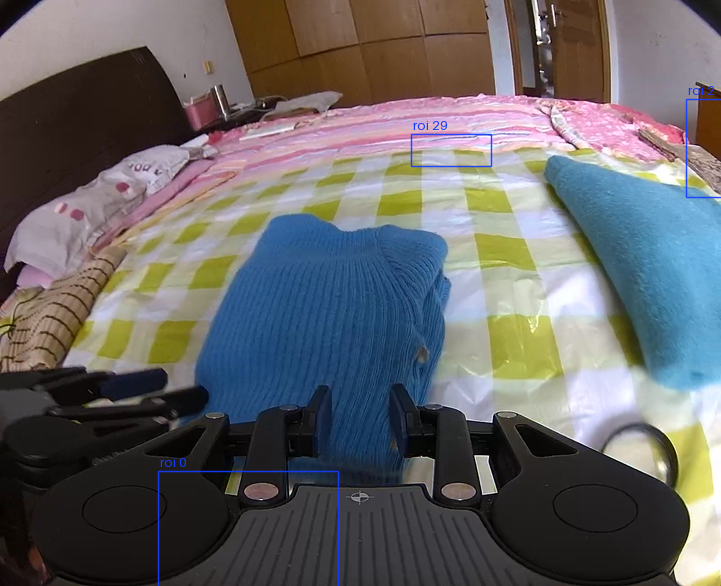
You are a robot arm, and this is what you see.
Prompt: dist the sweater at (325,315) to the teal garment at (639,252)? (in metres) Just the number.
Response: 0.241

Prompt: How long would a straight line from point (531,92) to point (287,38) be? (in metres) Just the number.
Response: 2.935

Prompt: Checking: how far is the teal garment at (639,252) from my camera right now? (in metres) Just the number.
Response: 0.186

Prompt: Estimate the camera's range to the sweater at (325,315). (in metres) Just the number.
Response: 0.221

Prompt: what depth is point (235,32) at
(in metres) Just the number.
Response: 1.694

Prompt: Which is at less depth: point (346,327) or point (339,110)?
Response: point (346,327)

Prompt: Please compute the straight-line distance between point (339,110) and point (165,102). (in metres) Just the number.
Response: 0.841

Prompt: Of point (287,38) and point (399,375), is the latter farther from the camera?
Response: No

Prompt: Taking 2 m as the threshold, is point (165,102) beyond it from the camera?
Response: No

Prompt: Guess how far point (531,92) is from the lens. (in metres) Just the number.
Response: 3.007

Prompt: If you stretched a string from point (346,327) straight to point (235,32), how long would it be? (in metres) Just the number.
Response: 2.669

